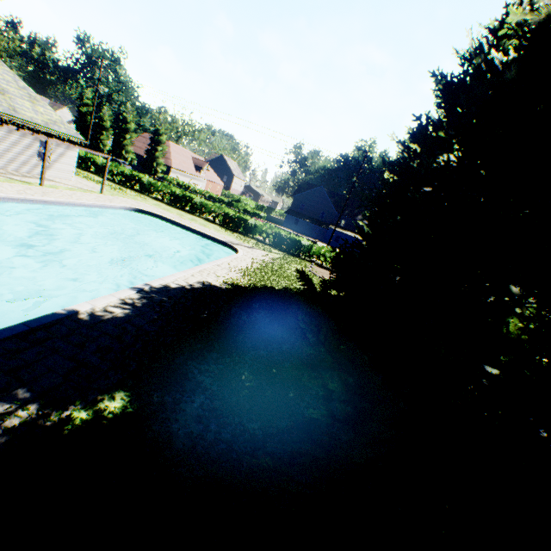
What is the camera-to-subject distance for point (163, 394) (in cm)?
555

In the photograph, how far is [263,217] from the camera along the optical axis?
45.9m

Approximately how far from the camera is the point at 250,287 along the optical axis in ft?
45.6

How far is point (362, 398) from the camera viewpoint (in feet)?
9.90

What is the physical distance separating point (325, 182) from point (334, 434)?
73.4 m

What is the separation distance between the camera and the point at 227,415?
18.7 ft

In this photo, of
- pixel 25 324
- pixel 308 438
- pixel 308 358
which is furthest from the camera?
pixel 308 358

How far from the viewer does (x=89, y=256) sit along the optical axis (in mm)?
16844

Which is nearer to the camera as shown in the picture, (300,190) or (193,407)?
(193,407)

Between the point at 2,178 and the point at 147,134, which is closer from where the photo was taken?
the point at 2,178

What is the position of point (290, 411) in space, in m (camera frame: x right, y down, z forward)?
(0.35, 3.21, 6.48)

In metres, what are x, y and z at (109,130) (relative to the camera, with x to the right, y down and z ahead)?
(-30.08, -26.33, 50.00)

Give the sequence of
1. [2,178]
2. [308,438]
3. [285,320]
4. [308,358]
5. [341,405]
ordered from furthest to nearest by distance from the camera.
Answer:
[2,178] → [285,320] → [308,358] → [341,405] → [308,438]

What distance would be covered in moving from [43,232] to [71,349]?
14276mm

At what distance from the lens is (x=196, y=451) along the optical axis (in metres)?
4.68

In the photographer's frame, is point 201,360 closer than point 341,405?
No

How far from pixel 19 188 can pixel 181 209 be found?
1522 centimetres

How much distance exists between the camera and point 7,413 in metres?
4.19

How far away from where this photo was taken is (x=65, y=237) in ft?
57.4

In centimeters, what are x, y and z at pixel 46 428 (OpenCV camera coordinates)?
(-348, 232, 418)

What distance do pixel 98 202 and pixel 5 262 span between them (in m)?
7.76

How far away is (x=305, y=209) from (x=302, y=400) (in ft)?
195

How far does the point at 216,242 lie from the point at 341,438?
18.4 metres
